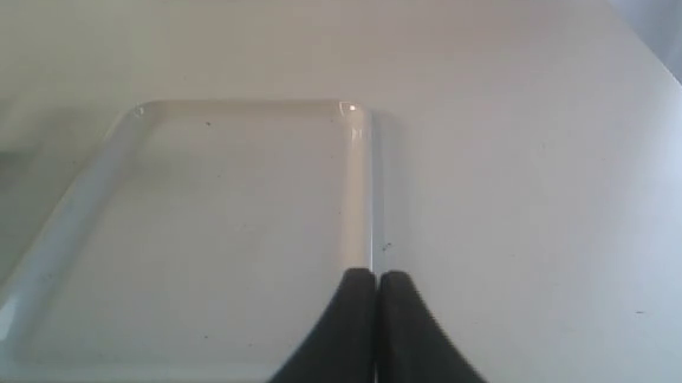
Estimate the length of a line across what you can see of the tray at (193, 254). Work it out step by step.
Physical span ≈ 20.4 cm
Edge pixels: (32, 245), (370, 245)
Apparent span = 370 − 32 = 338 px
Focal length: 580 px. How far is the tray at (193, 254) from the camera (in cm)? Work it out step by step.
Depth = focal length × physical span / apparent span = 580 × 20.4 / 338 = 35.0 cm
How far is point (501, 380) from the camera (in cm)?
28.7
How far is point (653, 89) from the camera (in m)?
0.512
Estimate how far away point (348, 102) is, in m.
0.489
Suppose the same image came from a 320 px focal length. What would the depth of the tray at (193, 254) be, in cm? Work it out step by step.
Depth = focal length × physical span / apparent span = 320 × 20.4 / 338 = 19.3 cm
